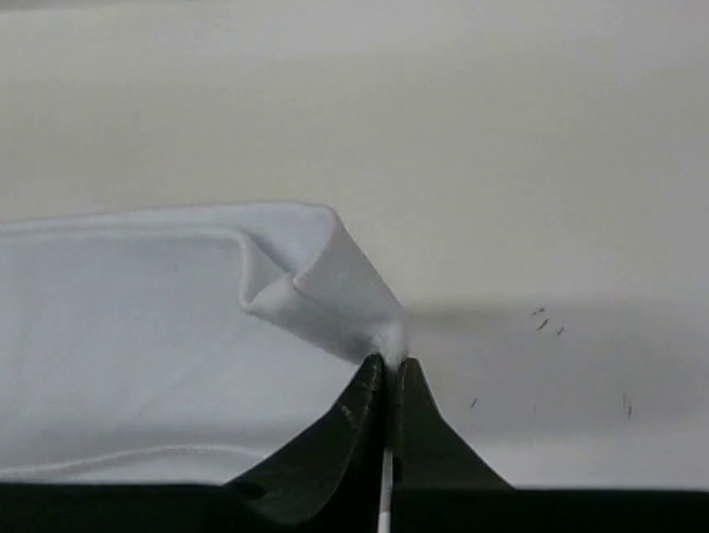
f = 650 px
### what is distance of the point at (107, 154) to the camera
It's roughly 56.4 cm from the lens.

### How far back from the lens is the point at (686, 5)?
The depth is 52.9 cm.

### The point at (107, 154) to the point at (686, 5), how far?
About 50.5 cm apart.

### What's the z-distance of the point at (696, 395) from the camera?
About 47.4 cm.

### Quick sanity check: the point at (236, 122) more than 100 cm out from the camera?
No

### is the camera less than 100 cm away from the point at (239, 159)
Yes

